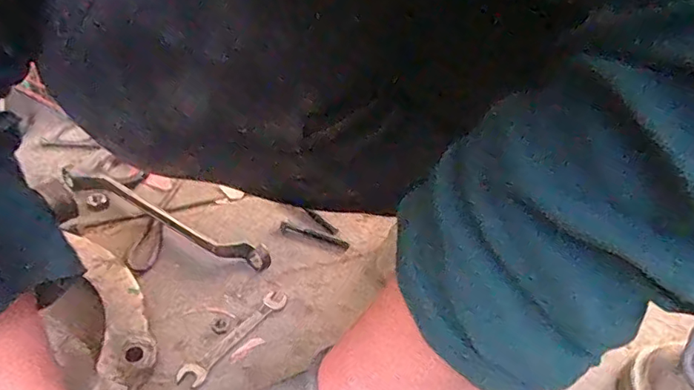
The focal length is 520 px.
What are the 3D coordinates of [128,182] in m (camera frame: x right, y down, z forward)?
(-0.304, -0.017, 0.730)

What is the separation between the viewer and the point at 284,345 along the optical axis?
1.868 ft

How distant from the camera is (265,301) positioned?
0.607 meters

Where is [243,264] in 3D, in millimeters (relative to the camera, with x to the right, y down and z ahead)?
(-126, 84, 638)

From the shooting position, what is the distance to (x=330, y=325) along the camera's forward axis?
1.945 ft

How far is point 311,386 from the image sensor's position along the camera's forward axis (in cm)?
35.9

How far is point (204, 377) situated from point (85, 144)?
0.446 m

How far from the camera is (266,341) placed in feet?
1.868

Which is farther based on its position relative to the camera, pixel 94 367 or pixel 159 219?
pixel 159 219

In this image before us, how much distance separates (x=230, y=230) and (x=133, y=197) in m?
0.145

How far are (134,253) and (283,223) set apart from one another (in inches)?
7.34

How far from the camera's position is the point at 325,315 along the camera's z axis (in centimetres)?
60.4

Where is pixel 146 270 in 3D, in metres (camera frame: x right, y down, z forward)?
(-0.238, 0.089, 0.621)

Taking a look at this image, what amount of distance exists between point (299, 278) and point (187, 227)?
0.176 m

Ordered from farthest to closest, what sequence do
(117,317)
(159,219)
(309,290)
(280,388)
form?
(159,219) → (309,290) → (117,317) → (280,388)

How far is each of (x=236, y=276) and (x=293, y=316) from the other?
0.089 meters

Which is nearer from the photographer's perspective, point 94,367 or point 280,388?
point 280,388

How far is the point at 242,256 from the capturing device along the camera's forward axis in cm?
63.9

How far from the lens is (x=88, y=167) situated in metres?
0.742

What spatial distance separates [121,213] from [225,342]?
0.828ft

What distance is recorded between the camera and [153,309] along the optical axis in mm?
583

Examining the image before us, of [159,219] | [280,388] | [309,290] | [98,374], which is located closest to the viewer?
[280,388]

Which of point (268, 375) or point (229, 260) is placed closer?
point (268, 375)
